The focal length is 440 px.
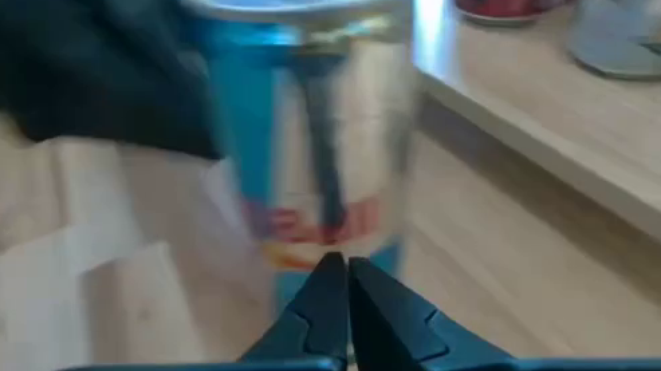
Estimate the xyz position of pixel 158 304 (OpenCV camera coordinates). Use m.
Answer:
(-0.078, 0.054, 0.192)

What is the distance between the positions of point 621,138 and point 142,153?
262 millimetres

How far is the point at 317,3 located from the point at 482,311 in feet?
0.464

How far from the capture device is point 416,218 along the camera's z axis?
0.219m

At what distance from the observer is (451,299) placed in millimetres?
184

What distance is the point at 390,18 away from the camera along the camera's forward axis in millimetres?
93

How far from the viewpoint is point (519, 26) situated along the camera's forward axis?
26.9 cm

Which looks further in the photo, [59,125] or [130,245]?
[130,245]

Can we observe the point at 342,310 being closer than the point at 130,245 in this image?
Yes

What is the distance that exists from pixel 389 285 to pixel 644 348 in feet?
0.451

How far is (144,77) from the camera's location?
0.434ft

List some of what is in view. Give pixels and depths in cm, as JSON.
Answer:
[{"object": "can", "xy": [306, 103], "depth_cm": 9.9}]

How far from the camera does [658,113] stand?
0.193 m

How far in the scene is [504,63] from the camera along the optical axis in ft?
0.778

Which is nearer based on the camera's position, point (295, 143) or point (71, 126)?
point (295, 143)

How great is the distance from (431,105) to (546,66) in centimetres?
7.8

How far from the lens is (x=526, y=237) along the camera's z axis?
205mm

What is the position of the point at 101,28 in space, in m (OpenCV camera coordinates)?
(-0.073, -0.050, 0.135)
